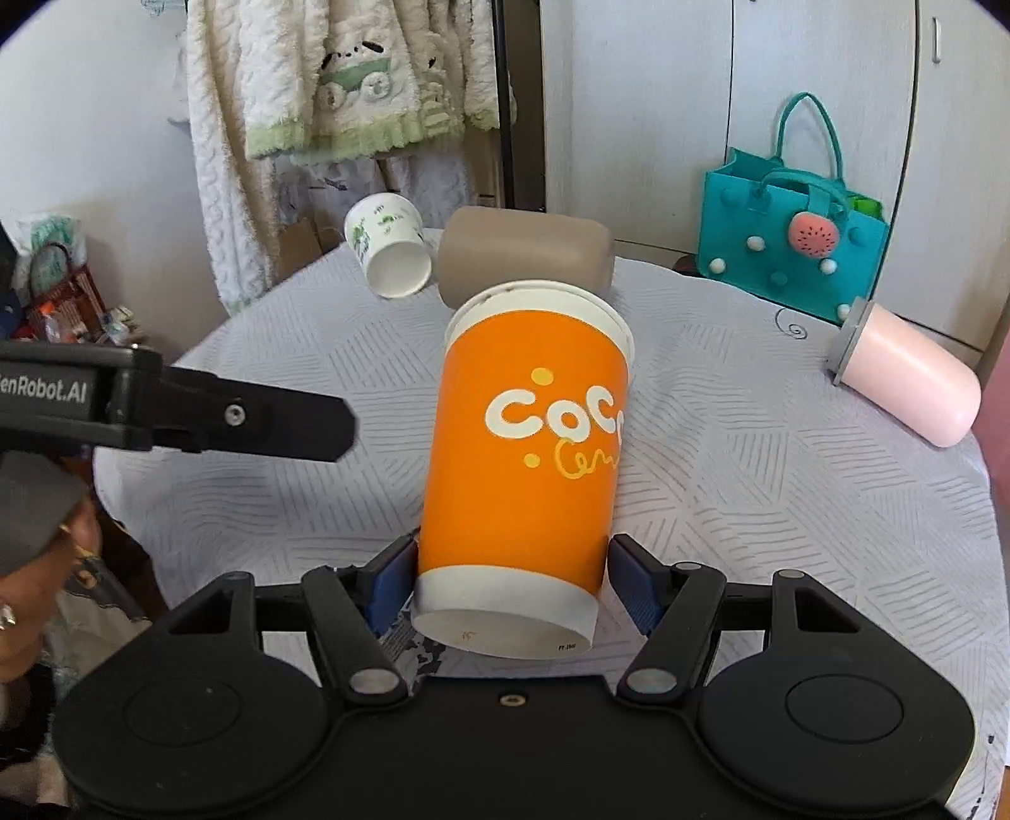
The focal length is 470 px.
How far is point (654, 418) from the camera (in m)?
0.244
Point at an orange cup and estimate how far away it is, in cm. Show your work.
Pixel: (538, 357)
Edge pixels: (431, 456), (616, 480)
Apparent size = √((616 - 431)² + (480 - 456)²) = 187 px
Real size ≈ 5.3 cm
Distance from the camera = focal length · real size / apparent size = 470 · 5.3 / 187 = 13.3 cm
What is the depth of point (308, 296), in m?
0.365
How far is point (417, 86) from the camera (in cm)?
55.6
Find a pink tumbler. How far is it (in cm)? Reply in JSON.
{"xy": [878, 354], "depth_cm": 22.2}
